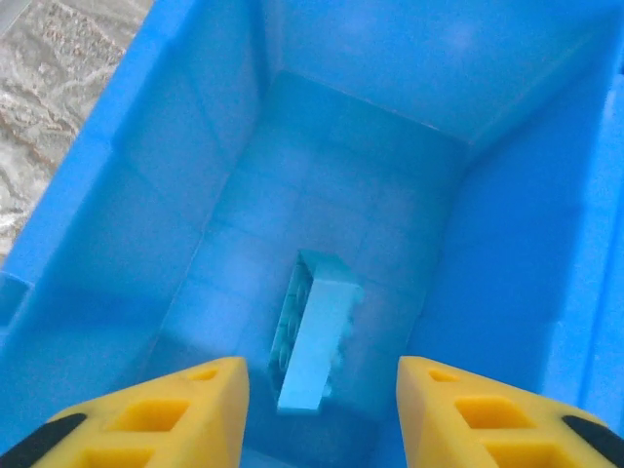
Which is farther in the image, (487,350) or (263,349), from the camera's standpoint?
(263,349)

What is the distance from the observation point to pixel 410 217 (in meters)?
0.220

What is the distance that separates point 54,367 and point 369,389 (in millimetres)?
142

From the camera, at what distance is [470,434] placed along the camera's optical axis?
0.189 feet

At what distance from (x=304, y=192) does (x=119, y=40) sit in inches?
5.91

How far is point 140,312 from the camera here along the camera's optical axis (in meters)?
0.164

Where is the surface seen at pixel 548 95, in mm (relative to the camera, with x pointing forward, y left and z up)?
(160, -98, 59)

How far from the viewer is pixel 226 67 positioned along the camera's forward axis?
6.10 inches

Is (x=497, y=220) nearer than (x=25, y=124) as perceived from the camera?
Yes

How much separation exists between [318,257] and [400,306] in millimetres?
54

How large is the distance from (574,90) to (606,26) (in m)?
0.022

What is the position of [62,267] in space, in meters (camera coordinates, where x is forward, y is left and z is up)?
(0.101, 0.068, -0.009)

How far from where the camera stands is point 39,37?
0.750 feet

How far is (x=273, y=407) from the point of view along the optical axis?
194 millimetres

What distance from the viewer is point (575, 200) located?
11.6 centimetres

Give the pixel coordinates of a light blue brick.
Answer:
(314, 336)

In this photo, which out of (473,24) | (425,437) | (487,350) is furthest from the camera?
(473,24)

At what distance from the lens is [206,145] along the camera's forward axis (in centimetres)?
16.6
